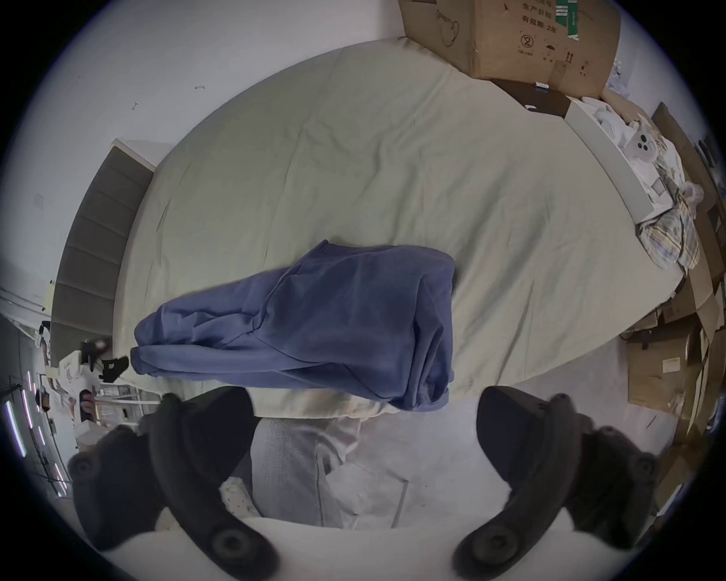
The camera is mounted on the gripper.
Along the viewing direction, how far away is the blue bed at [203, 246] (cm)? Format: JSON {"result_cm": null}
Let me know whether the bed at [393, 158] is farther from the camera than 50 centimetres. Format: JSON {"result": false}
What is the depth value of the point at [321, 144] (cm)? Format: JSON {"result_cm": 32.1}
